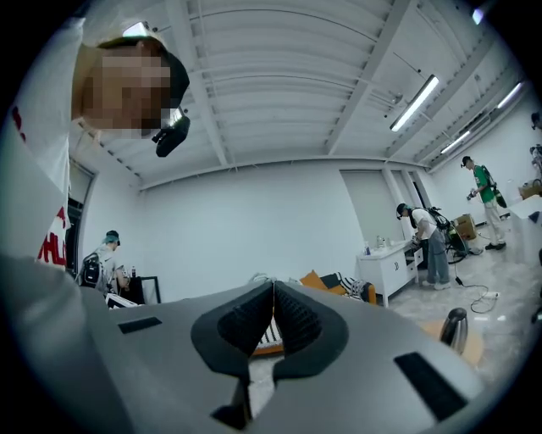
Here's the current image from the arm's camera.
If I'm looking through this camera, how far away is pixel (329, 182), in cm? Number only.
228
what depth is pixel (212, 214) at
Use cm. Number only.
198
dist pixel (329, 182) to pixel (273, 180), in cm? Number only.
106
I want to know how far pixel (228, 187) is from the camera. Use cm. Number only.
212
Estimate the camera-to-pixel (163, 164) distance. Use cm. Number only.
177
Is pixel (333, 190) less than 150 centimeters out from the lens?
No.
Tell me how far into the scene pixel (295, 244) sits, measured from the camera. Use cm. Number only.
193
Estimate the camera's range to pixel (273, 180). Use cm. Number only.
221
